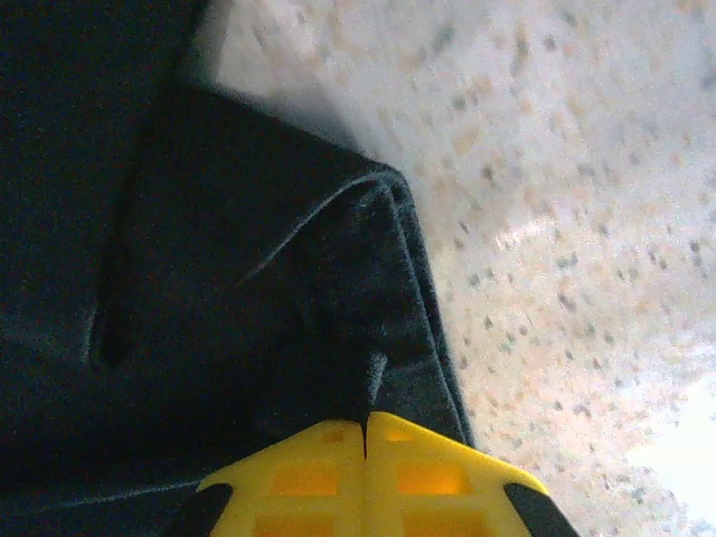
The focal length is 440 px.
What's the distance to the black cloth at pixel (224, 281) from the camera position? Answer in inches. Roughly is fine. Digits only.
4
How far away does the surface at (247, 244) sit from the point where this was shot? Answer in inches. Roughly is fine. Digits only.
3
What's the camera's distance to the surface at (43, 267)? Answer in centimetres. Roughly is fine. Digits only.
9
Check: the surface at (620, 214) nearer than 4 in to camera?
yes
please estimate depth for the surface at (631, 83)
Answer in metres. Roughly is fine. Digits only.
0.07
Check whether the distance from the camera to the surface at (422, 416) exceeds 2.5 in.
yes
